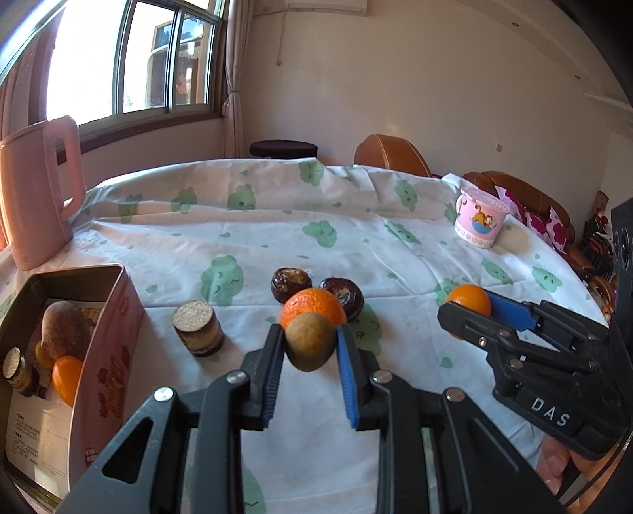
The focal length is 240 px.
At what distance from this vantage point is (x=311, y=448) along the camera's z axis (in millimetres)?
113

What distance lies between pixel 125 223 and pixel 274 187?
0.242m

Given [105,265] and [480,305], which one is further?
[105,265]

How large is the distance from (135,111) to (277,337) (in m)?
1.634

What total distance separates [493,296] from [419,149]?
2523 mm

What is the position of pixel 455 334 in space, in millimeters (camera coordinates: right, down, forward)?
(88, 38, 122)

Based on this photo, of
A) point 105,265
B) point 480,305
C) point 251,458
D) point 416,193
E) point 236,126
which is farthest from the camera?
point 236,126

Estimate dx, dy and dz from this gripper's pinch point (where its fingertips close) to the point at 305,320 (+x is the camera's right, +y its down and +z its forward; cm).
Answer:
(-0.2, -1.1, -1.8)

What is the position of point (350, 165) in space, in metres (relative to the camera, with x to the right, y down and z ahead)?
(0.423, -1.082, 2.299)

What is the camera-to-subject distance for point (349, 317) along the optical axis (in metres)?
0.184

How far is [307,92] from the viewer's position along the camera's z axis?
189.7 centimetres

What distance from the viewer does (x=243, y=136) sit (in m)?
2.156

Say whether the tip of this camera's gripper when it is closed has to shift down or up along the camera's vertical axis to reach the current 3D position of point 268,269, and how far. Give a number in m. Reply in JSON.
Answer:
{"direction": "up", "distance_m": 0.036}

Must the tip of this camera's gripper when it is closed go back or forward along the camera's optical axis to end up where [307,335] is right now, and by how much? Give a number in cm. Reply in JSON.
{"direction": "back", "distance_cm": 2.3}

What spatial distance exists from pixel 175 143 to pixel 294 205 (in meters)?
1.595

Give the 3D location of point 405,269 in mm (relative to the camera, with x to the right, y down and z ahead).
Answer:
(112, -2, 266)

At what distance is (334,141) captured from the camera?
85.39 inches

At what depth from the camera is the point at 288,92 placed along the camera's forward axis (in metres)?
1.906

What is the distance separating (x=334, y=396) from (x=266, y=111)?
8.428 ft

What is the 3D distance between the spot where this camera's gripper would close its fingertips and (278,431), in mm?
65

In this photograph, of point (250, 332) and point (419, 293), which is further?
point (419, 293)

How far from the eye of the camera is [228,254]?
251 millimetres

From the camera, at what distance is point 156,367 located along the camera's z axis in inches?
5.50

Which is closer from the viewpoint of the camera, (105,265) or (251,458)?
(251,458)

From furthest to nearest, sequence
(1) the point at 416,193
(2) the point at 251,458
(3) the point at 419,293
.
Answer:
(1) the point at 416,193, (3) the point at 419,293, (2) the point at 251,458

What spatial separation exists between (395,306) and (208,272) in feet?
0.604

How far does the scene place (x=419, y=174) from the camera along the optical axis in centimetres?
114.1
